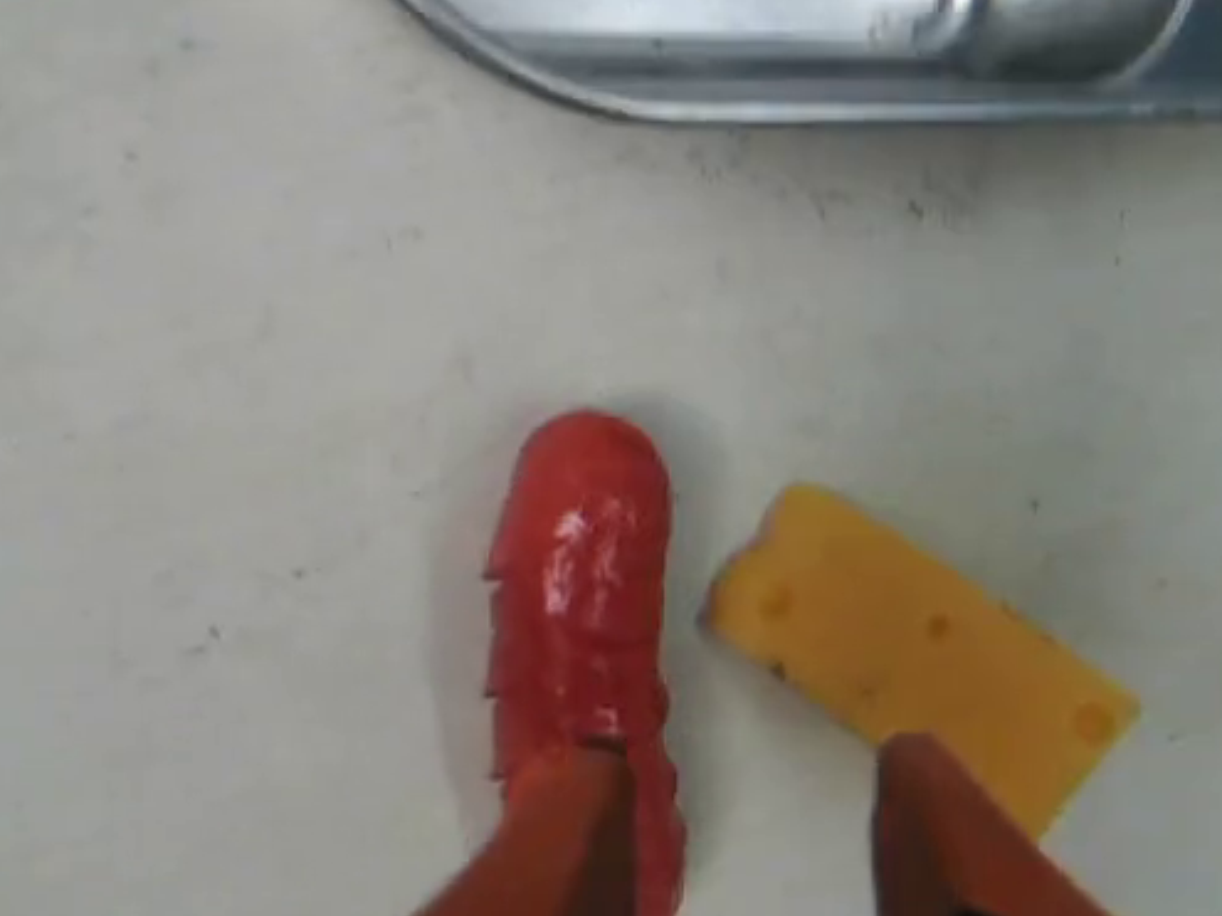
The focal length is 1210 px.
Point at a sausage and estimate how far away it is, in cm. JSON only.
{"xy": [586, 591], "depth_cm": 18.6}
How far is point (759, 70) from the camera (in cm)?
19.9
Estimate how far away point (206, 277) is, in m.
0.176
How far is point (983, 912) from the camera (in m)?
0.085
